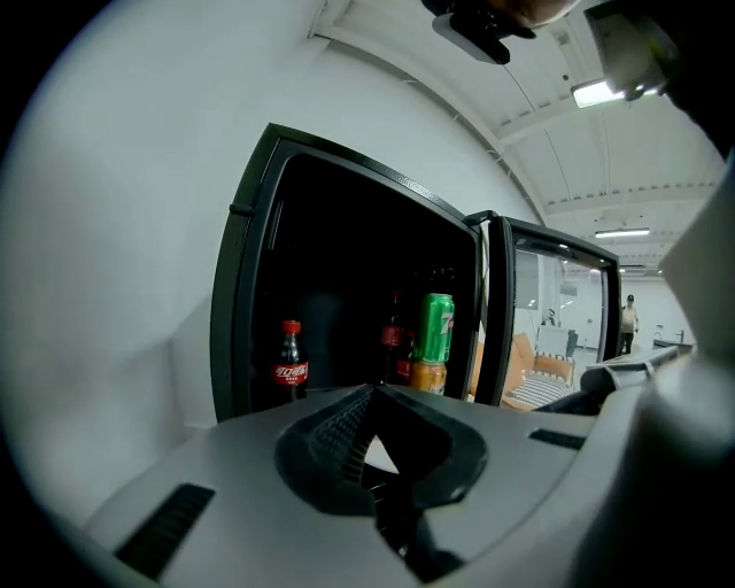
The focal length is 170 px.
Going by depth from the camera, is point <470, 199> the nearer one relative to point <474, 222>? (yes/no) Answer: No.
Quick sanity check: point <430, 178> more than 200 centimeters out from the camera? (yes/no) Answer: No.
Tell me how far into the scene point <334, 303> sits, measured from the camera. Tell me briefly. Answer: The depth is 40.7 centimeters.
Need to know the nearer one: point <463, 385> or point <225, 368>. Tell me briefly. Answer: Point <225, 368> is nearer.
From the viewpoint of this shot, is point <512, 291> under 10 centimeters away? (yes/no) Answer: No.
